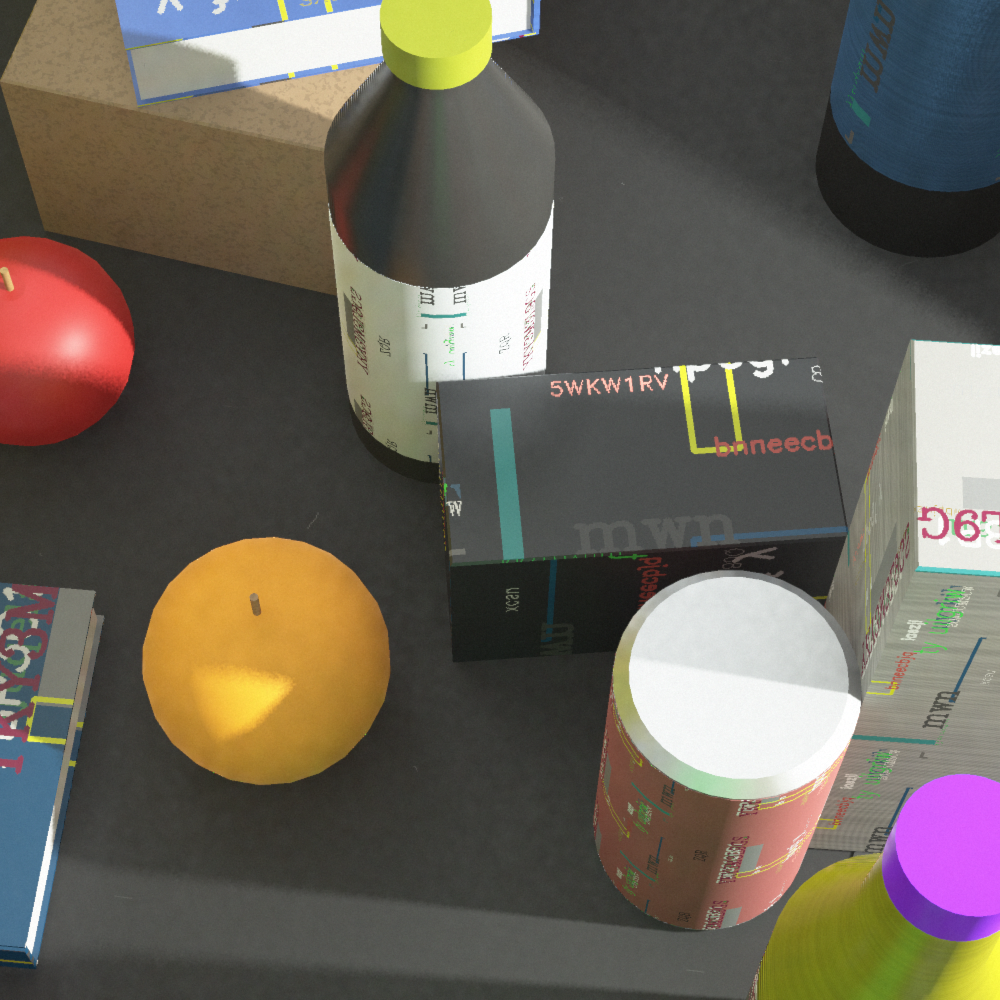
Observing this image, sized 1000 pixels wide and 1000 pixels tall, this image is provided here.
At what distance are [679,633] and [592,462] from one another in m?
0.096

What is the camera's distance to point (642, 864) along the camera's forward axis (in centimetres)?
63.7

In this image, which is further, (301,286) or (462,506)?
(301,286)

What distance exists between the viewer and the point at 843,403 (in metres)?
0.760

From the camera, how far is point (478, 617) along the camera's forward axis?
683 millimetres

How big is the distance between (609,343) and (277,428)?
120 millimetres

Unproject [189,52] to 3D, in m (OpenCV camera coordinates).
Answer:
(-0.099, -0.142, 0.697)

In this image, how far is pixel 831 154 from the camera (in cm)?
78.0

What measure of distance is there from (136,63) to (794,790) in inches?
12.34

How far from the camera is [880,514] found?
571 mm

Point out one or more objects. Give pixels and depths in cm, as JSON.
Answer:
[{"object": "box", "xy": [627, 495], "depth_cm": 66.1}]

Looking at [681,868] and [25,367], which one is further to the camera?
[25,367]

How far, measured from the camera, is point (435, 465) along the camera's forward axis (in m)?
0.733

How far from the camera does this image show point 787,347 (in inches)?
30.35

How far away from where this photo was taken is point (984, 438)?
0.526 meters

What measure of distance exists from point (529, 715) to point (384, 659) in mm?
63

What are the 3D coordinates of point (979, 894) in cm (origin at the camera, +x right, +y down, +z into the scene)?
(9.6, 7.9, 43.8)

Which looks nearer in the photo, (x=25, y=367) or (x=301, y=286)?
(x=25, y=367)
